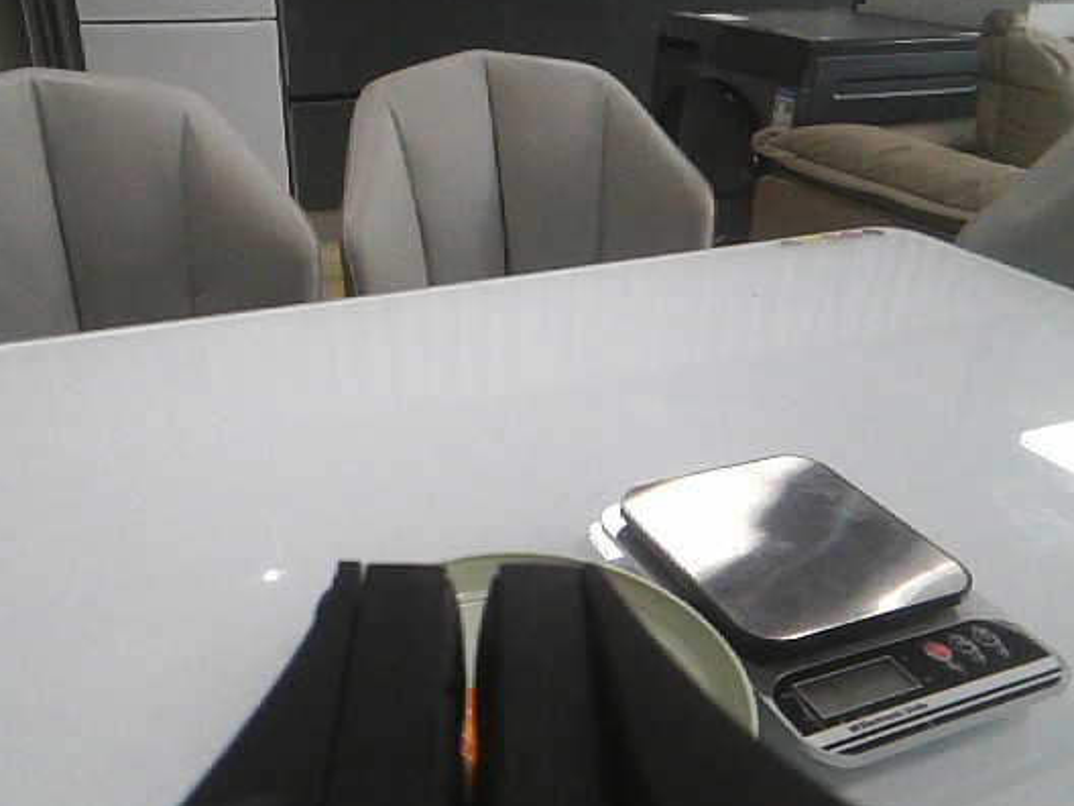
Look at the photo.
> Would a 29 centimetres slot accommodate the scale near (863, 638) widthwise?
Yes.
